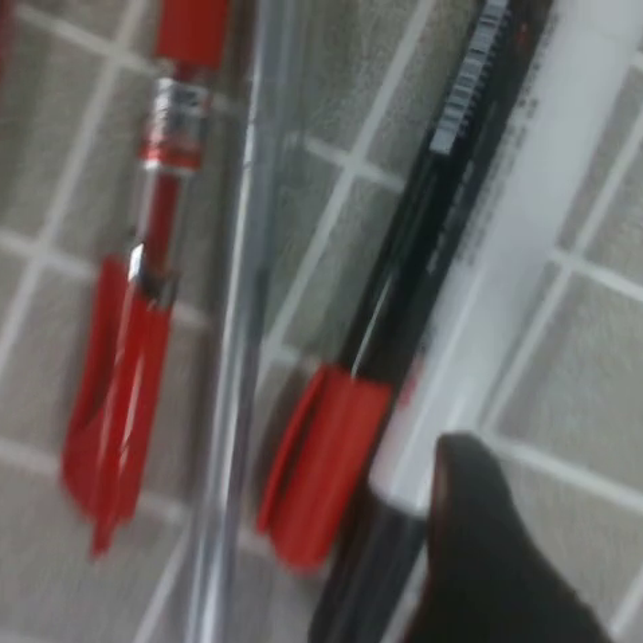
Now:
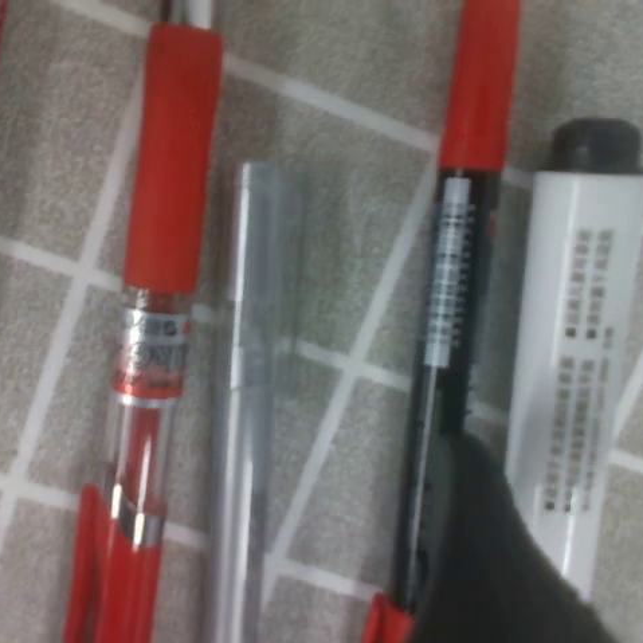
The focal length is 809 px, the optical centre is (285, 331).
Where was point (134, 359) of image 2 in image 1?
[160, 124]
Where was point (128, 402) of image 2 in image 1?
[151, 167]
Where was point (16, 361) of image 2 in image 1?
[51, 134]
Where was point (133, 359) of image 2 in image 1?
[159, 125]
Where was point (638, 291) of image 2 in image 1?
[611, 112]
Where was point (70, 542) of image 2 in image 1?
[88, 312]
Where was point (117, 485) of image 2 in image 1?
[136, 248]
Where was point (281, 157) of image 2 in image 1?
out of view
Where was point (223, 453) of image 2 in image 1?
[233, 228]
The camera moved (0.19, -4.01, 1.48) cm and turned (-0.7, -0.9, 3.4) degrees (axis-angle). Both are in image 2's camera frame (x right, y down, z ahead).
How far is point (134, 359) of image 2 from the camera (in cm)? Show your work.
Same point in image 1: (160, 124)
Lens distortion: small
Corrected for the turn = (160, 124) rotated by (0.7, 0.9, -3.4) degrees = (160, 121)
Parallax in y = 121 − 359 = -238 px
Pixels from centre = 121 − 331 = -210 px
Depth = (focal length × move down − pixels from centre × move ahead) / parallax = (809 × (-4.01) − (-210) × 1.48) / (-238) = (-3244.09 − (-310.8)) / (-238) = -2933.29 / (-238) = 12.3 cm
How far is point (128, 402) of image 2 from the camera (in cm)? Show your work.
Same point in image 1: (151, 167)
Lens distortion: small
Corrected for the turn = (151, 167) rotated by (0.7, 0.9, -3.4) degrees = (154, 165)
Parallax in y = 165 − 402 = -237 px
Pixels from centre = 165 − 331 = -166 px
Depth = (focal length × move down − pixels from centre × move ahead) / parallax = (809 × (-4.01) − (-166) × 1.48) / (-237) = (-3244.09 − (-245.68)) / (-237) = -2998.41 / (-237) = 12.7 cm
